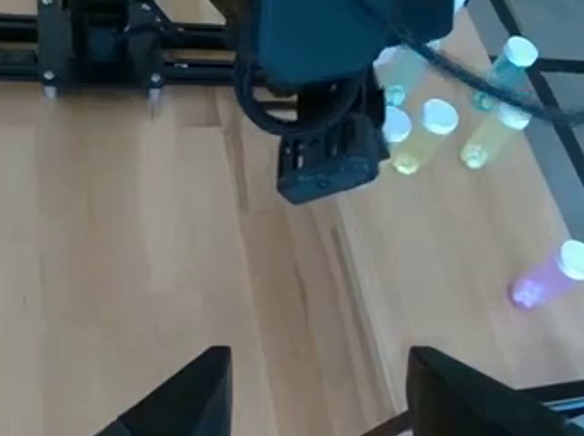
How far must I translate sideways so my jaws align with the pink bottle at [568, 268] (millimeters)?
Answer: Right: 194 millimeters.
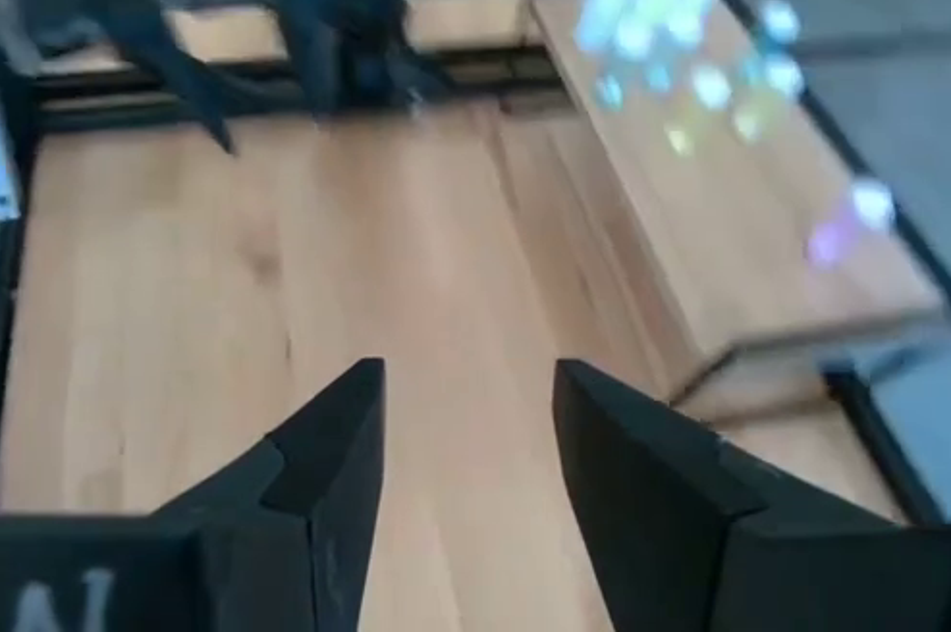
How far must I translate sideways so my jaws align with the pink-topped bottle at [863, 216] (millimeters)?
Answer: Right: 301 millimeters.
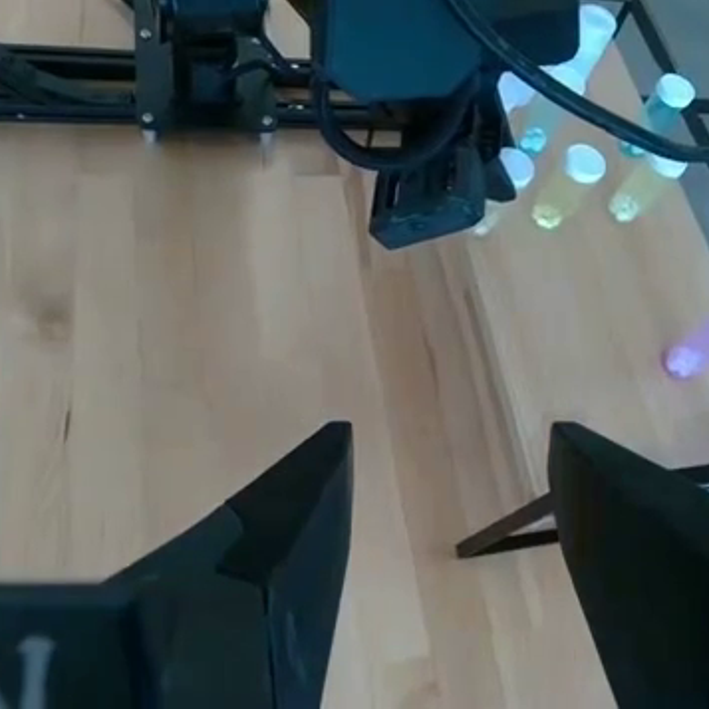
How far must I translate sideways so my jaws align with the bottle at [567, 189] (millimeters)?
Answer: Right: 111 millimeters.
